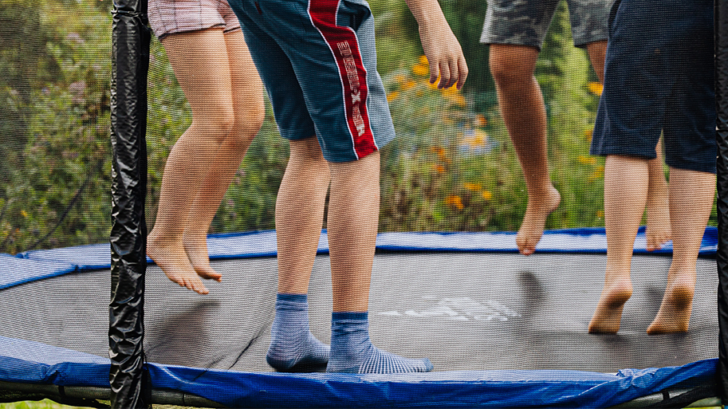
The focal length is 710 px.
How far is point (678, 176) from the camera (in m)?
1.576
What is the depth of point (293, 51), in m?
1.454
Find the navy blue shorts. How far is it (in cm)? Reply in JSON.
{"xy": [660, 79], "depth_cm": 149.5}
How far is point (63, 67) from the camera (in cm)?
156.8
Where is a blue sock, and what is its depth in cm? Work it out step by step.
Pixel: (363, 349)
Endpoints: (332, 333), (426, 371)
Apparent span = √((426 − 332)² + (371 − 333)²) = 101 px
True span ≈ 21.5 cm
Distance = focal length × true span ÷ apparent span = 710 × 21.5 ÷ 101 = 151.1 cm
